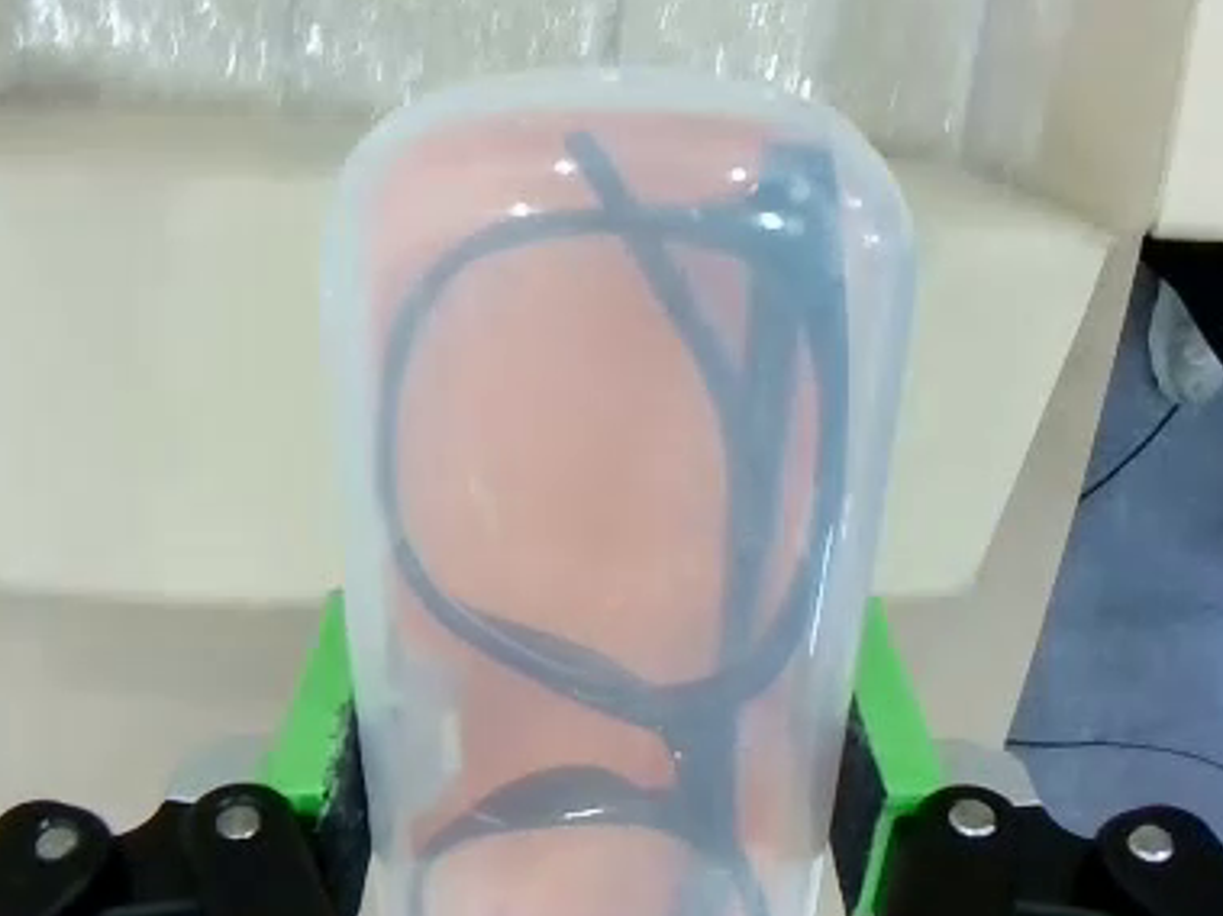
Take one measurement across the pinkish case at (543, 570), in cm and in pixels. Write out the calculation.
True size ~ 5.4 cm
Edges: (346, 570), (872, 570)
Apparent size = 872 - 346 = 526 px
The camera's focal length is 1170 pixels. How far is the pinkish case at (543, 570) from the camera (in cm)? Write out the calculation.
Depth = focal length * true size / apparent size = 1170 * 5.4 / 526 = 12.0 cm
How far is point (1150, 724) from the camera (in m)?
1.62
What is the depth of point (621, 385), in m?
0.11
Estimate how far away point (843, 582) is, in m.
0.12
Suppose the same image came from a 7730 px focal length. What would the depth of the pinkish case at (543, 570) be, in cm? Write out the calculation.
Depth = focal length * true size / apparent size = 7730 * 5.4 / 526 = 79.4 cm
